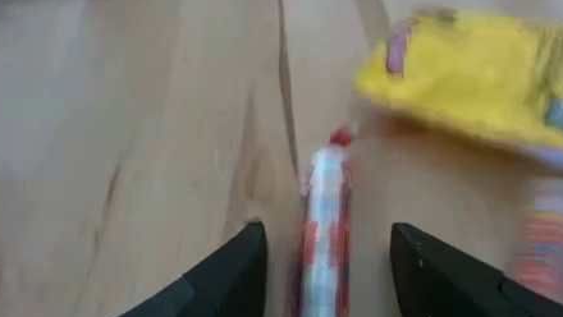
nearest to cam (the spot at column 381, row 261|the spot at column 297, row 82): The spot at column 381, row 261.
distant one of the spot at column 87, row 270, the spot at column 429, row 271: The spot at column 87, row 270.
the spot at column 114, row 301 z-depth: 4 in.
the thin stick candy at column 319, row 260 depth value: 4 in.
